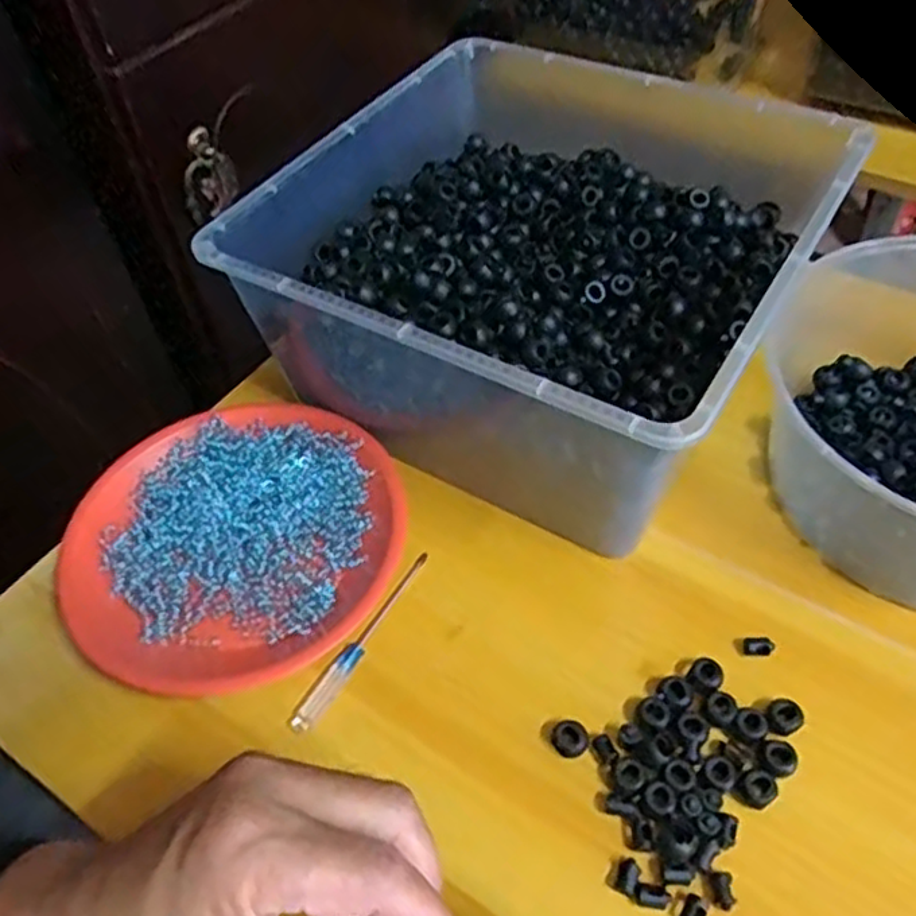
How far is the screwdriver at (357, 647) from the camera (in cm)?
44.1
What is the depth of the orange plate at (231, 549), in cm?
47.9
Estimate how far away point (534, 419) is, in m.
0.452
